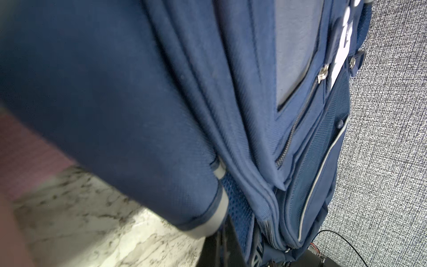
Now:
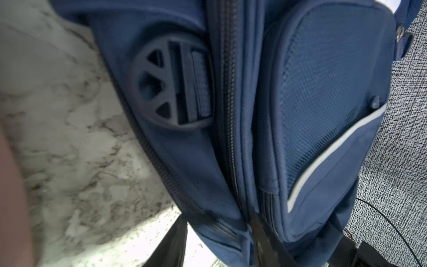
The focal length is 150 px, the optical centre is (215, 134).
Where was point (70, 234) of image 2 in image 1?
out of view
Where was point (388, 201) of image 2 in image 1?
[345, 210]
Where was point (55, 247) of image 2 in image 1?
out of view
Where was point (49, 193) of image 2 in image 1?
out of view
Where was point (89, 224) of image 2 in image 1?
out of view
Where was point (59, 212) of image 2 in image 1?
out of view
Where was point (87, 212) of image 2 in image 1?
out of view
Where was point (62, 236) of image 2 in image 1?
out of view
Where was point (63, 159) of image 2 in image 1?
out of view
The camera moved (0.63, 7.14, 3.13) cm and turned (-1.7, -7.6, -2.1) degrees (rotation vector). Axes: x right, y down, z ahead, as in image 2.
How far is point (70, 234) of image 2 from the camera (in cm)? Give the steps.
Same point in image 1: out of view, so can't triangulate
Depth by eye ≈ 7.2 cm
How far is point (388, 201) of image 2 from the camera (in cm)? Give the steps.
Same point in image 1: (345, 210)
Lens distortion: small, but non-square pixels can throw off triangulation
Depth by eye ≈ 45.2 cm
